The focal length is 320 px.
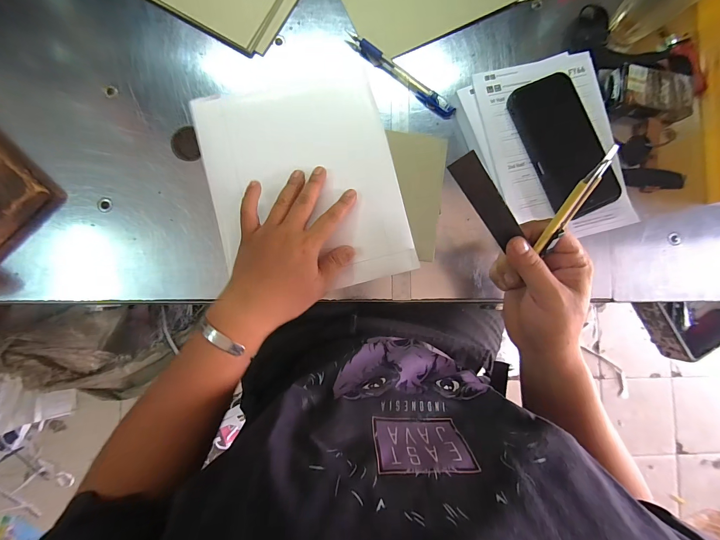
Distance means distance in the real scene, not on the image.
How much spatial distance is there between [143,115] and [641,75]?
23.33 inches

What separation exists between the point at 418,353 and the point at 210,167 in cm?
31.8

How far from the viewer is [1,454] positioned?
1015 mm

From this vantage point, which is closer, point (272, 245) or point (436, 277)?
point (272, 245)

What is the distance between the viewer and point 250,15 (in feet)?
1.24

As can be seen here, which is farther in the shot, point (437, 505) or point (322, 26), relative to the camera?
point (322, 26)

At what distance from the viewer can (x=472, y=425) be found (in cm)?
25.6

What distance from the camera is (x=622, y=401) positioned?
115.5 cm

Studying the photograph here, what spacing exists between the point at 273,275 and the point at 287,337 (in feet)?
0.54

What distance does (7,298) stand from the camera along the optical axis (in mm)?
354

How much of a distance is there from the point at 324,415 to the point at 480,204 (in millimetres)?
218

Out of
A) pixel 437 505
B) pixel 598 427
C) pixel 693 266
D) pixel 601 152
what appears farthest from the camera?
pixel 693 266

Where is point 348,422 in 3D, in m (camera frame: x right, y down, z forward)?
(-0.009, 0.121, 0.252)

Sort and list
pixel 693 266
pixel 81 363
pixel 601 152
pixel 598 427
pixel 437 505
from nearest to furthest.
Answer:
pixel 437 505
pixel 598 427
pixel 601 152
pixel 693 266
pixel 81 363

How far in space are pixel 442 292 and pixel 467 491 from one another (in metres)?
0.31

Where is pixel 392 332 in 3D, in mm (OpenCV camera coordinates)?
(48, 92, 470)

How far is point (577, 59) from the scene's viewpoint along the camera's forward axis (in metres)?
0.38

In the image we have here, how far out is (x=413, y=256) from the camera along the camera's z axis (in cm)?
38.1

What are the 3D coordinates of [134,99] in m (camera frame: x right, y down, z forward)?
(-0.260, -0.196, 0.366)

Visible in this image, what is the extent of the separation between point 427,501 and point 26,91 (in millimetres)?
641

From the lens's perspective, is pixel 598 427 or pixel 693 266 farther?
pixel 693 266

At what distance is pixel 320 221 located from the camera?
1.138 feet

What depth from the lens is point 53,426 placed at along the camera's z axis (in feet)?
3.48
